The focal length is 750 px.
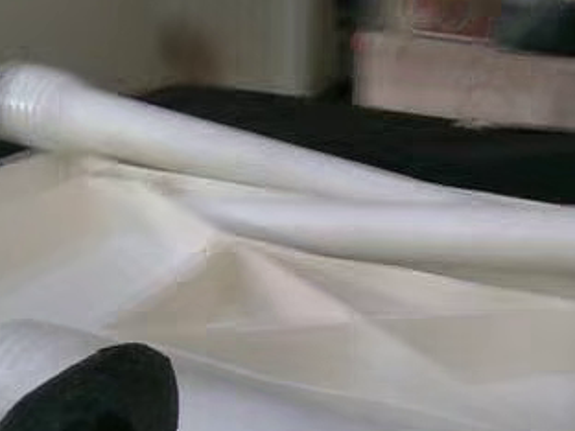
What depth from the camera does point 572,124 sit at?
1.042m

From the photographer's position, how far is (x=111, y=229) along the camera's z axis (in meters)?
0.365

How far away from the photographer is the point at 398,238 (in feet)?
1.060

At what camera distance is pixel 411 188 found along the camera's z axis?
365mm

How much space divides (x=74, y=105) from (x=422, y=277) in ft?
0.736

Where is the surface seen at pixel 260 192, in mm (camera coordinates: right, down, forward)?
(-12, -11, 372)

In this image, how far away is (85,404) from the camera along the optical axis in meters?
0.077

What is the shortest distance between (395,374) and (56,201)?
21.6cm

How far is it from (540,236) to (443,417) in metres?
0.108

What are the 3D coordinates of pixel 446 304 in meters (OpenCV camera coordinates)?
(0.065, 0.036, 0.291)

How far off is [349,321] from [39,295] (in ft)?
0.435

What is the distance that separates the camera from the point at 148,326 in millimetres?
271

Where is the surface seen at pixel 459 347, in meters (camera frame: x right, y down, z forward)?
(0.065, 0.049, 0.266)

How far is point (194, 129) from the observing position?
0.404m

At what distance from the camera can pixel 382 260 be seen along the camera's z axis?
0.320 m

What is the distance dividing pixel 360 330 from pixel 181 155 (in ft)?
0.536

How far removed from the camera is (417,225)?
32.7 cm

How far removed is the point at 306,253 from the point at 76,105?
172 millimetres
